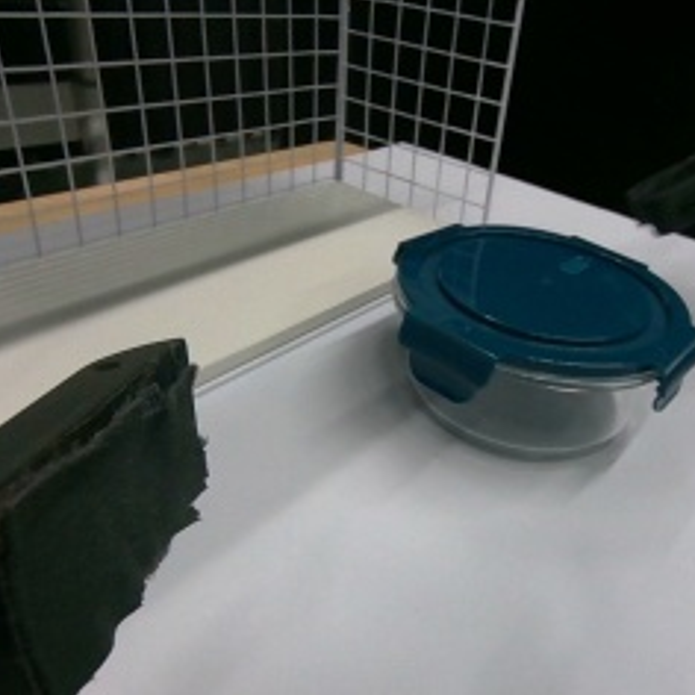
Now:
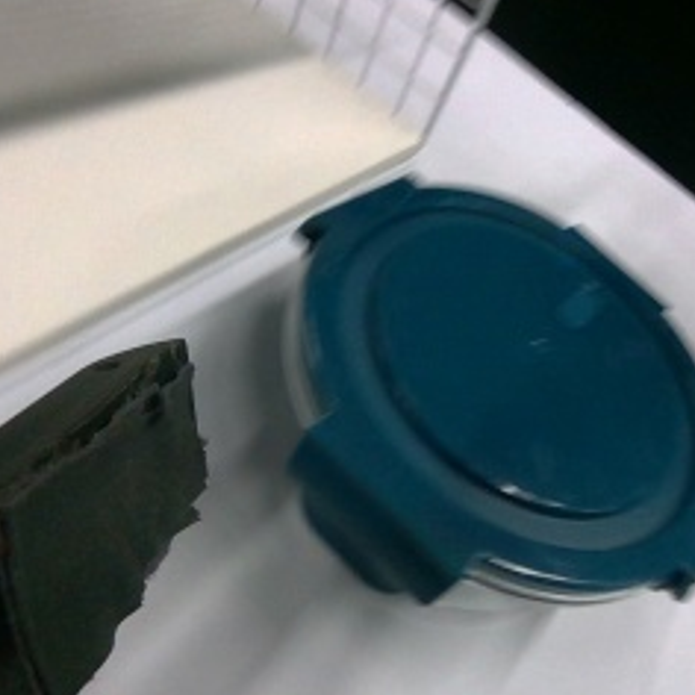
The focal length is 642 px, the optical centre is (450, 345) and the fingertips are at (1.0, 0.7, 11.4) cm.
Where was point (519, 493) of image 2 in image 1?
[535, 332]
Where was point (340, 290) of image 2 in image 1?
[419, 270]
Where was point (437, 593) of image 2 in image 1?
[484, 378]
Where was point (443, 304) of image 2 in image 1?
[481, 269]
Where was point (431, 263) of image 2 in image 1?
[473, 255]
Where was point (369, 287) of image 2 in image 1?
[436, 267]
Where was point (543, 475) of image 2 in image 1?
[551, 327]
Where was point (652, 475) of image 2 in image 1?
[631, 328]
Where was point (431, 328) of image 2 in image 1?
[474, 278]
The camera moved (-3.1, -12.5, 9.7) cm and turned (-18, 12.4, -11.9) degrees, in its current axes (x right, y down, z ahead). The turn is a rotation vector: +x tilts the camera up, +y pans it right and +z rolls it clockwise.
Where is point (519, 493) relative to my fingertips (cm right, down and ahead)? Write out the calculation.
In image 1: (535, 332)
Lens distortion: small
Corrected for the turn = (535, 332) rotated by (18, -12.4, 11.9) degrees = (419, 128)
Parallax in y = 128 - 493 = -365 px
Pixels from centre = 128 - 345 = -217 px
Depth = (focal length · move down - pixels from centre · move ahead) / parallax = (642 · (-12.5) - (-217) · 9.7) / (-365) = (-8025 - (-2104.9)) / (-365) = -5920.1 / (-365) = 16.2 cm
Right of the camera = (x - centre x) · depth / focal length = (519 - 450) · 16.2 / 642 = 1.7 cm
Down from the camera = (y - centre y) · depth / focal length = (493 - 345) · 16.2 / 642 = 3.7 cm
From the fingertips = (right, down, depth) - fingertips = (1.7, 3.7, 16.2) - (1.0, 0.7, 11.4) = (0.7, 3.0, 4.8) cm
Between the fingers? no
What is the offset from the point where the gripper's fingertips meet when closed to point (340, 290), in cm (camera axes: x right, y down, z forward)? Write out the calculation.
In image 1: (419, 270)
Lens distortion: small
Corrected for the turn = (419, 270) rotated by (18, -12.4, 11.9) degrees = (307, 23)
Parallax in y = 23 - 290 = -267 px
Pixels from centre = 23 - 345 = -322 px
Depth = (focal length · move down - pixels from centre · move ahead) / parallax = (642 · (-12.5) - (-322) · 9.7) / (-267) = (-8025 - (-3123.4)) / (-267) = -4901.6 / (-267) = 18.4 cm
Right of the camera = (x - centre x) · depth / focal length = (340 - 450) · 18.4 / 642 = -3.2 cm
Down from the camera = (y - centre y) · depth / focal length = (290 - 345) · 18.4 / 642 = -1.6 cm
From the fingertips = (right, down, depth) - fingertips = (-3.2, -1.6, 18.4) - (1.0, 0.7, 11.4) = (-4.2, -2.3, 7.0) cm
Between the fingers? no
